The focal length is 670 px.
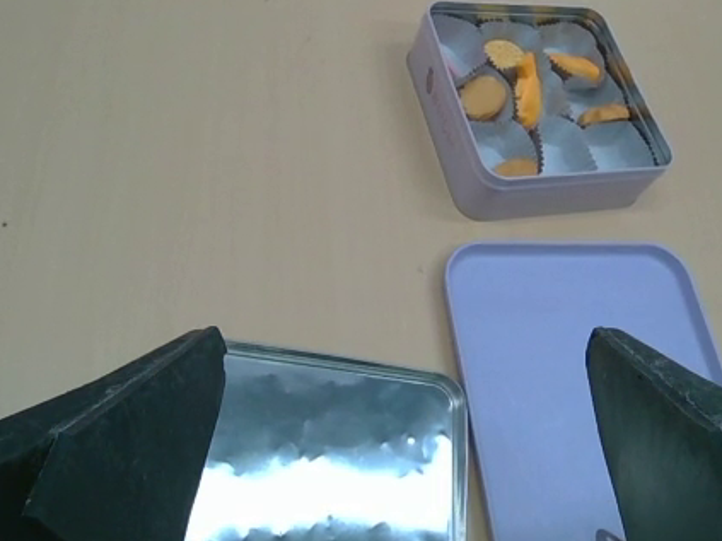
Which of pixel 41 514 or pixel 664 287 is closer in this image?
pixel 41 514

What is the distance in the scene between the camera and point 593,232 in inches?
21.35

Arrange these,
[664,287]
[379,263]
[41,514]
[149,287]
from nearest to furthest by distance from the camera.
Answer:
[41,514] < [149,287] < [379,263] < [664,287]

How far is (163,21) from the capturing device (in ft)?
1.778

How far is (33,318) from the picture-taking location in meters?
0.417

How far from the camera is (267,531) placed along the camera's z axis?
0.389 meters

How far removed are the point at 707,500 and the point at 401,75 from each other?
52.8 centimetres

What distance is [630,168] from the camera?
20.24 inches

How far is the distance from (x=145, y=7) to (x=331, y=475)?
1.277 ft

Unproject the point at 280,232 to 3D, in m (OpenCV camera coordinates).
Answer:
(-0.055, -0.026, 0.479)

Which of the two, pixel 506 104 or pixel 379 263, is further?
pixel 506 104

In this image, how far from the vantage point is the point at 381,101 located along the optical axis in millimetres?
555

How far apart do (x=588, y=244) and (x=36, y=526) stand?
1.623 ft

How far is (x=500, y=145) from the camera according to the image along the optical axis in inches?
21.18

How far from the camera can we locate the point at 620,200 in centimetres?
55.1

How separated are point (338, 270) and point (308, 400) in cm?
9.6

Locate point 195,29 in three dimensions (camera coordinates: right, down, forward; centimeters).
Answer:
(-13.1, -19.2, 54.5)

